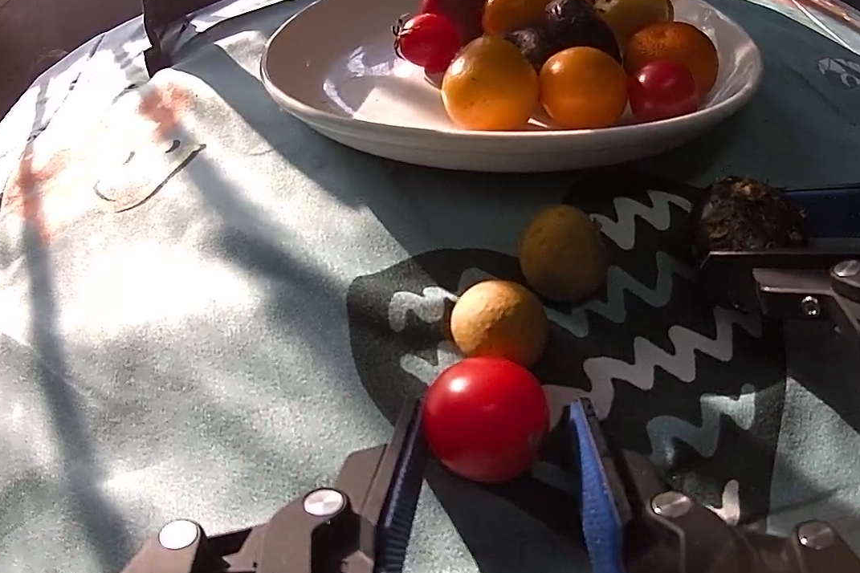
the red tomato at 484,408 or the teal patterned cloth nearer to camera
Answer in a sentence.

It's the red tomato.

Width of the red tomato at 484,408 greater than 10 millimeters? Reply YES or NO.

YES.

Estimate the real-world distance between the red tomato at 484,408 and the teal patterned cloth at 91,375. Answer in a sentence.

It comes to 150 millimeters.

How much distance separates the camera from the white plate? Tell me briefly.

About 241 millimeters.

